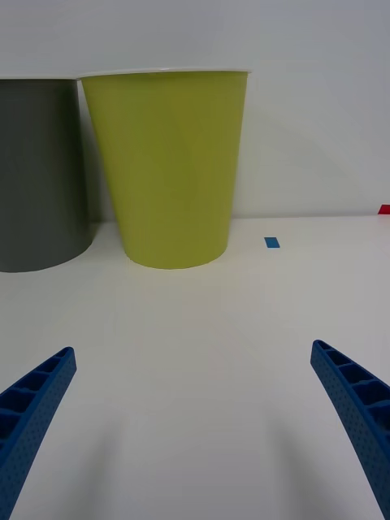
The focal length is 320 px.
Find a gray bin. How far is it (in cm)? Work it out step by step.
Pixel: (39, 175)
Endpoints: (50, 80), (50, 266)
Apparent size = 266 - 80 = 186 px
Physical size ≈ 23.0 cm
Depth = focal length × physical size / apparent size = 320 × 23.0 / 186 = 39.6 cm
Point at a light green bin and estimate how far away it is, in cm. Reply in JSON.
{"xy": [169, 167], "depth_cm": 35.4}
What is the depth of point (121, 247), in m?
0.492
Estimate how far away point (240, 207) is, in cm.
58.1
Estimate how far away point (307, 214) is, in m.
0.589
